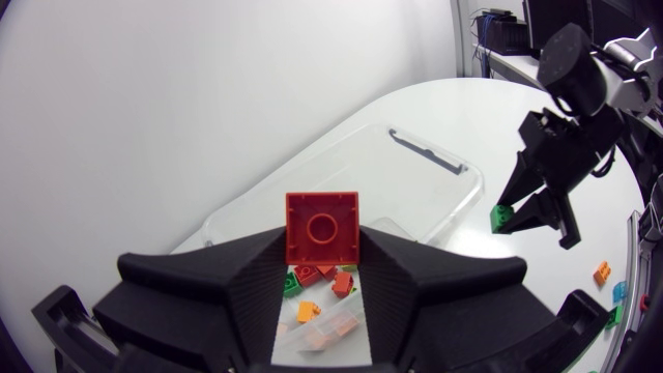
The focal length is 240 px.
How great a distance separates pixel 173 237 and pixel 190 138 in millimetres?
258

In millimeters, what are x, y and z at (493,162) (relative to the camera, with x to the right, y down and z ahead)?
(377, -15, 416)

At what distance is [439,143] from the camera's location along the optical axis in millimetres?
515

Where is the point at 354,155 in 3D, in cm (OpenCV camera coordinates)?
(4.6, -1.8, 32.8)

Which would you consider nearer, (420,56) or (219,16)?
(219,16)

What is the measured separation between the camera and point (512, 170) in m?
0.381

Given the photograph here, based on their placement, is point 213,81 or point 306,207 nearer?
point 306,207

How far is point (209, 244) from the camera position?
0.239 metres

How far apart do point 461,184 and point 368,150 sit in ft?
0.477

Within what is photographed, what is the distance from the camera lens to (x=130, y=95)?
33.8cm

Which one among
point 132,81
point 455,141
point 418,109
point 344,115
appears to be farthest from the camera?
point 344,115

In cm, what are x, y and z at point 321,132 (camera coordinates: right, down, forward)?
(0.0, -11.1, 70.0)

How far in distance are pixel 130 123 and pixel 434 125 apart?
2.390 ft

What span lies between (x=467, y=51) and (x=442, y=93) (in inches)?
10.13

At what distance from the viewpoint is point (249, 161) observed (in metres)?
0.576

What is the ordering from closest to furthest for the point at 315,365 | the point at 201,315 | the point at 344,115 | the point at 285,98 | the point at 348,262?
the point at 201,315, the point at 348,262, the point at 315,365, the point at 285,98, the point at 344,115

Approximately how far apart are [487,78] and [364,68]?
1.004 m

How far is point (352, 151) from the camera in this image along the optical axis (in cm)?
32.5

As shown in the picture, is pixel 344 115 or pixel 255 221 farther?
pixel 344 115

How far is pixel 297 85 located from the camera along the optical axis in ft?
1.948

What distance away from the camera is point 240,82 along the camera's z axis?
0.494 metres

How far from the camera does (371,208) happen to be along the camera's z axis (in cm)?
39.1

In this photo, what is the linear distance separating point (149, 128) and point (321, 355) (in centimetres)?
51.6
